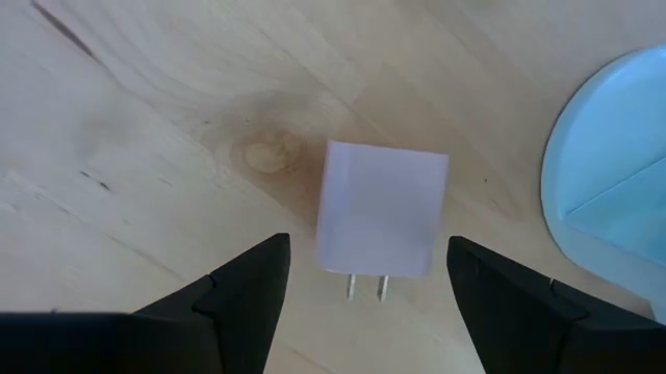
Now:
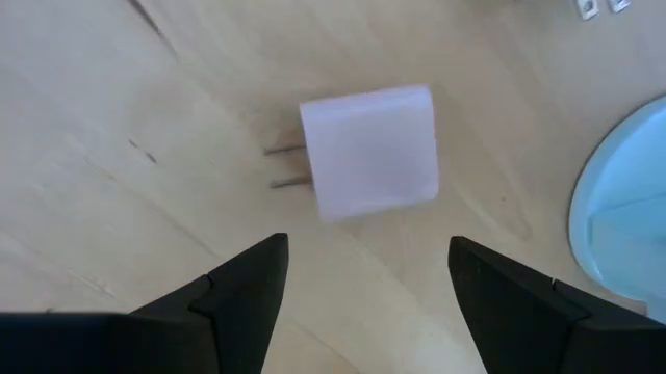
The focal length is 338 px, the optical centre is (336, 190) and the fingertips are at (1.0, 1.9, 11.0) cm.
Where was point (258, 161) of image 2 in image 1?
[217, 175]
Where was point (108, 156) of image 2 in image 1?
[58, 189]
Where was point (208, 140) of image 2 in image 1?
[159, 160]
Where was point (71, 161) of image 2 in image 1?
[20, 199]
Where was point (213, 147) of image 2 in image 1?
[166, 166]
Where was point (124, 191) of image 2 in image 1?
[81, 226]
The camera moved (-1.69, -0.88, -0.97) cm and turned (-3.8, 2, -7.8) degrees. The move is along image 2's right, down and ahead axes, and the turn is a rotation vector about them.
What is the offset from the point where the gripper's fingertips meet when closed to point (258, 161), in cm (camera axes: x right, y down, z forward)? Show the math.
Match in image 1: (217, 175)
Lens distortion: small
With the camera's turn undone = (217, 175) rotated by (3.8, -2, 7.8) degrees = (207, 135)
Disparity in x = 207 - 258 = -51 px
Pixels from centre = 207 - 336 = -129 px
Depth = (focal length × move right - pixels from centre × move ahead) / disparity = (338 × (-1.69) - (-129) × (-0.97)) / (-51) = (-571.22 - 125.13) / (-51) = -696.35 / (-51) = 13.7 cm
Right of the camera = (x - centre x) × depth / focal length = (258 - 336) × 13.7 / 338 = -3.2 cm
Down from the camera = (y - centre y) × depth / focal length = (161 - 190) × 13.7 / 338 = -1.2 cm
Offset = (right, down, depth) - fingertips = (-3.2, -1.2, 13.7) - (1.0, 1.9, 11.0) = (-4.2, -3.1, 2.7) cm
Between the fingers? no
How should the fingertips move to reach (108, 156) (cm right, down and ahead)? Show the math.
Match in image 1: (58, 189)
Lens distortion: small
With the camera's turn undone = (58, 189) rotated by (3.8, -2, 7.8) degrees = (40, 126)
Disparity in x = 40 - 108 = -68 px
Pixels from centre = 40 - 336 = -296 px
Depth = (focal length × move right - pixels from centre × move ahead) / disparity = (338 × (-1.69) - (-296) × (-0.97)) / (-68) = (-571.22 - 287.12) / (-68) = -858.34 / (-68) = 12.6 cm
Right of the camera = (x - centre x) × depth / focal length = (108 - 336) × 12.6 / 338 = -8.5 cm
Down from the camera = (y - centre y) × depth / focal length = (156 - 190) × 12.6 / 338 = -1.3 cm
Offset = (right, down, depth) - fingertips = (-8.5, -1.3, 12.6) - (1.0, 1.9, 11.0) = (-9.5, -3.2, 1.6) cm
Between the fingers? no
